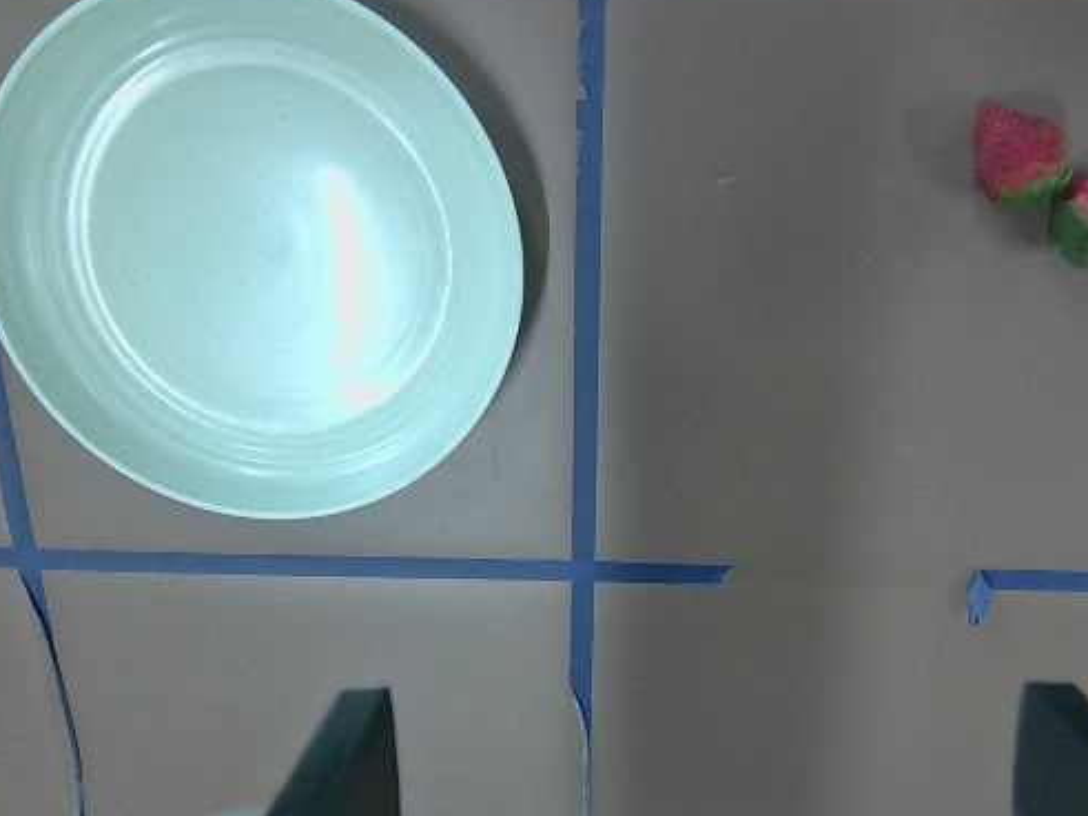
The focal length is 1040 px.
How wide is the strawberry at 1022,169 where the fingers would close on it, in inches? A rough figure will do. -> 1 in
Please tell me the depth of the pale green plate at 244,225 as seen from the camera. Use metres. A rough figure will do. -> 0.39 m
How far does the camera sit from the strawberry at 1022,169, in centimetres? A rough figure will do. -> 36 cm
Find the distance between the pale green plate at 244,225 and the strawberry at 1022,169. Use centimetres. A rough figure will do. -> 28 cm
